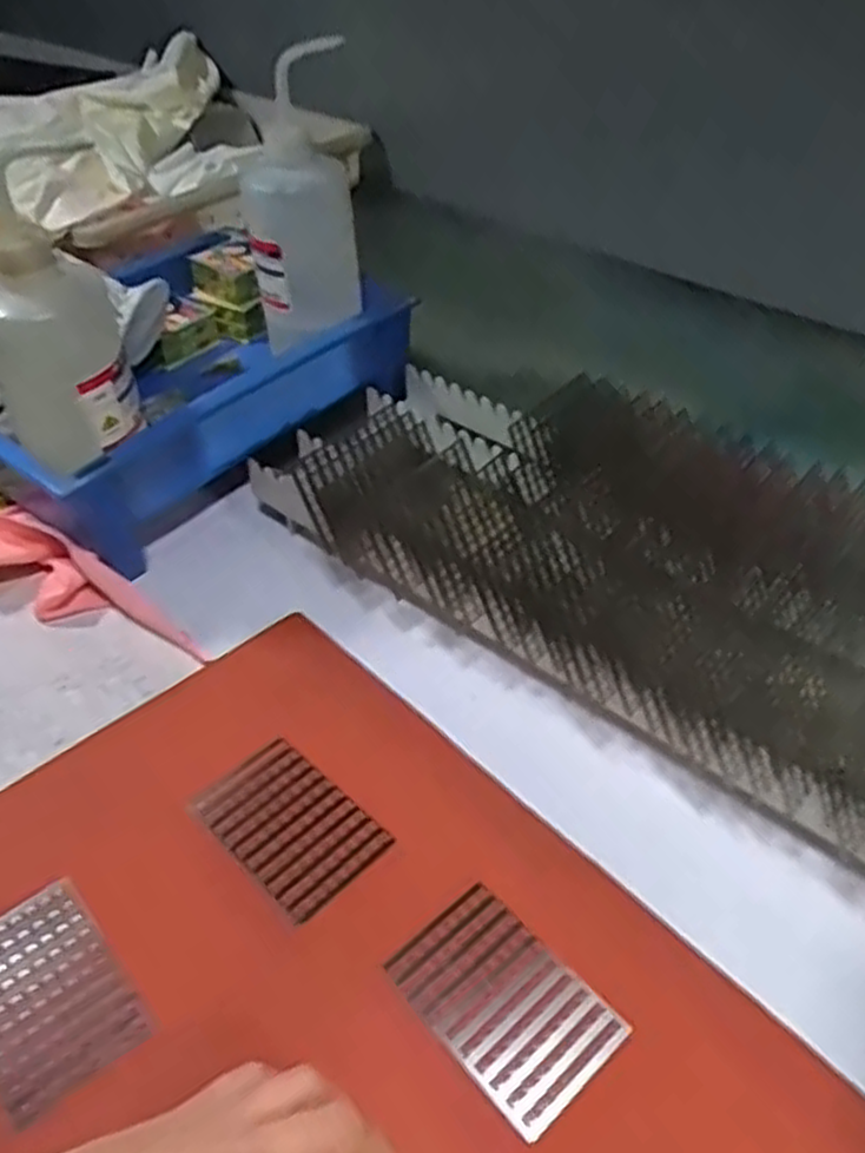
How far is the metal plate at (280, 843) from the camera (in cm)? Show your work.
Edges: (235, 768), (346, 887)
Actual span ≈ 7.5 cm
Apparent span = √((346 - 235)² + (887 - 768)²) = 163 px
Focal length ≈ 900 px
Depth = focal length × actual span / apparent span = 900 × 7.5 / 163 = 41.4 cm
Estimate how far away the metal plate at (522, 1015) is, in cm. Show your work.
Edges: (421, 930), (582, 1091)
Actual span ≈ 9.0 cm
Apparent span = √((582 - 421)² + (1091 - 930)²) = 228 px
Depth = focal length × actual span / apparent span = 900 × 9.0 / 228 = 35.5 cm
